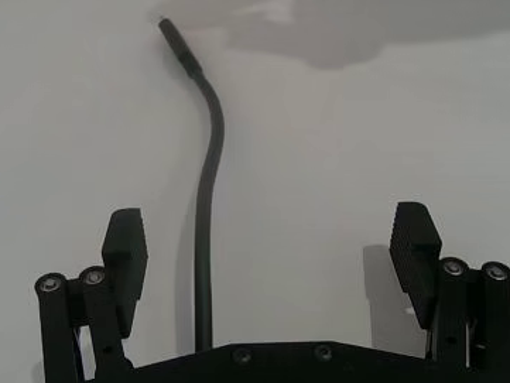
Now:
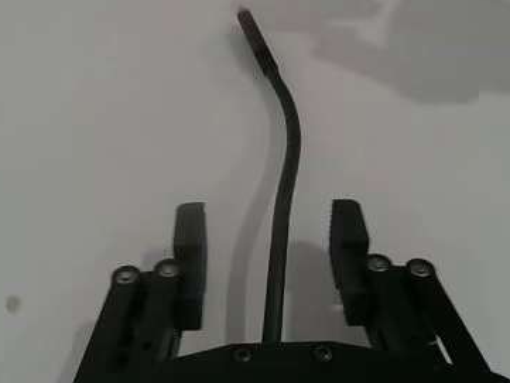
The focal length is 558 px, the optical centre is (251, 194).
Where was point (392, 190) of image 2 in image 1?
[314, 158]
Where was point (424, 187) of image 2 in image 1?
[343, 148]
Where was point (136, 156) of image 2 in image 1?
[78, 178]
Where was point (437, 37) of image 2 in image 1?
[341, 2]
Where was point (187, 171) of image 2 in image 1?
[126, 182]
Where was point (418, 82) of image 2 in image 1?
[328, 50]
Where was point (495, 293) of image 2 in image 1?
hidden
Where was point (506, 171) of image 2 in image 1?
[418, 117]
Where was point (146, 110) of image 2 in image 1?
[81, 133]
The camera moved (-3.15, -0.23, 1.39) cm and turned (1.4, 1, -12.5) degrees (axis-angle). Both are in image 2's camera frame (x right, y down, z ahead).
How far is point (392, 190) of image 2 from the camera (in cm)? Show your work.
Same point in image 1: (314, 158)
Lens distortion: small
Corrected for the turn = (314, 158) rotated by (-1.4, -1, 12.5) degrees = (309, 185)
Disparity in x = 309 − 392 = -83 px
Pixels from centre = 309 − 251 = 58 px
Depth = (focal length × move right − pixels from centre × move ahead) / disparity = (558 × (-3.15) − 58 × 1.39) / (-83) = (-1757.7 − 80.62) / (-83) = -1838.32 / (-83) = 22.1 cm
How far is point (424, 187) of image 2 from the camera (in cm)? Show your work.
Same point in image 1: (343, 148)
Lens distortion: small
Corrected for the turn = (343, 148) rotated by (-1.4, -1, 12.5) degrees = (339, 182)
Disparity in x = 339 − 424 = -85 px
Pixels from centre = 339 − 251 = 88 px
Depth = (focal length × move right − pixels from centre × move ahead) / disparity = (558 × (-3.15) − 88 × 1.39) / (-85) = (-1757.7 − 122.32) / (-85) = -1880.02 / (-85) = 22.1 cm
